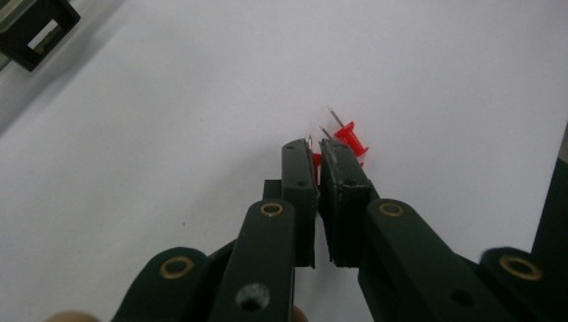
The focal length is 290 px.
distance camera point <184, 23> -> 12.1 centimeters
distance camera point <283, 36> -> 12.6 centimeters
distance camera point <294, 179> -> 7.8 centimeters
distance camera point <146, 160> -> 10.6 centimeters
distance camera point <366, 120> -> 12.2 centimeters
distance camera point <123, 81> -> 11.2 centimeters
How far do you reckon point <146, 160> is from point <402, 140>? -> 10.2 centimeters
